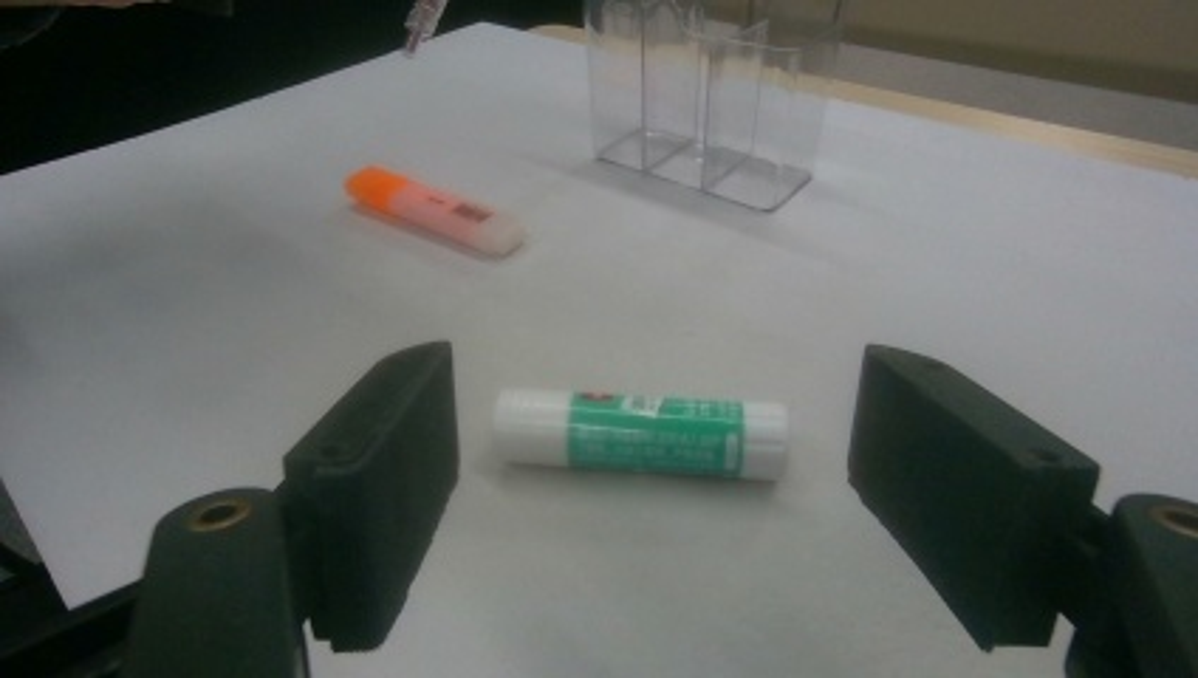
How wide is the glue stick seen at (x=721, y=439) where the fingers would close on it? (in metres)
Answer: Edge to edge, the glue stick seen at (x=721, y=439) spans 0.024 metres.
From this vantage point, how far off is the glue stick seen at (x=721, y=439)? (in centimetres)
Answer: Seen from the camera, the glue stick seen at (x=721, y=439) lies at a depth of 19.5 centimetres.
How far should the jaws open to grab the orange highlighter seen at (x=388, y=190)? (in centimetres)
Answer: The true width of the orange highlighter seen at (x=388, y=190) is 2.6 centimetres.
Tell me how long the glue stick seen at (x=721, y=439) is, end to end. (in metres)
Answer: The longest measurement of the glue stick seen at (x=721, y=439) is around 0.094 metres.
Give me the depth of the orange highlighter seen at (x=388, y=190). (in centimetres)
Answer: The camera is separated from the orange highlighter seen at (x=388, y=190) by 34.6 centimetres.
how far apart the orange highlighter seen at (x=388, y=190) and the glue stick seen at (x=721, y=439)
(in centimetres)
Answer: Between the orange highlighter seen at (x=388, y=190) and the glue stick seen at (x=721, y=439), the distance is 24.7 centimetres.
